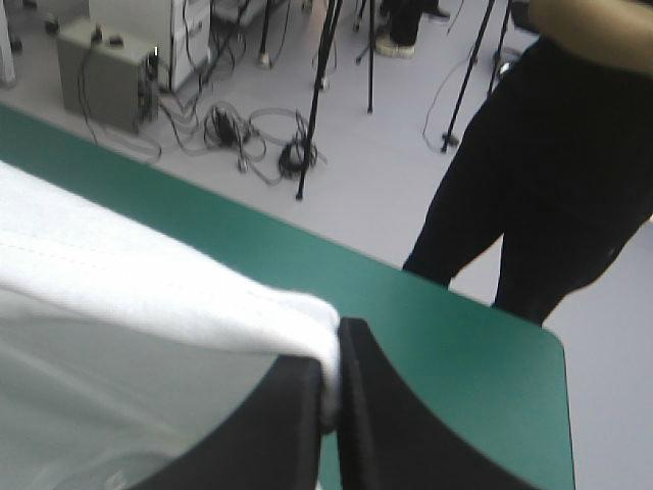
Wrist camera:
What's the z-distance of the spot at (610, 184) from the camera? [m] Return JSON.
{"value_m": 0.90}
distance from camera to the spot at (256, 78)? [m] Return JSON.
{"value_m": 2.87}
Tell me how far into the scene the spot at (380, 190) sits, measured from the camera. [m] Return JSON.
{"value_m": 2.43}
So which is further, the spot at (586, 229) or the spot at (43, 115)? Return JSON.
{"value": "spot at (43, 115)"}
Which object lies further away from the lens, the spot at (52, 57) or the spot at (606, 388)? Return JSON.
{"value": "spot at (52, 57)"}
